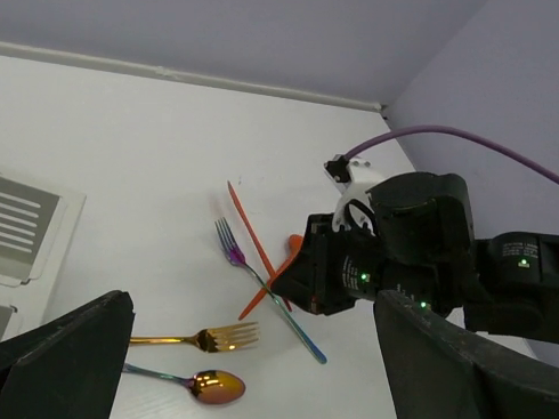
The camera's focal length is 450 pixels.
Q1. If y coordinates were measured upward from the bottom edge of the photo, which of the blue fork at (233, 252) or the gold fork at (225, 338) would have the larger y?
A1. the blue fork

Q2. Reading the photo as a north-up map, which of the gold fork at (225, 338) or the blue fork at (233, 252) would you reach first when walking in from its southern edge?
A2. the gold fork

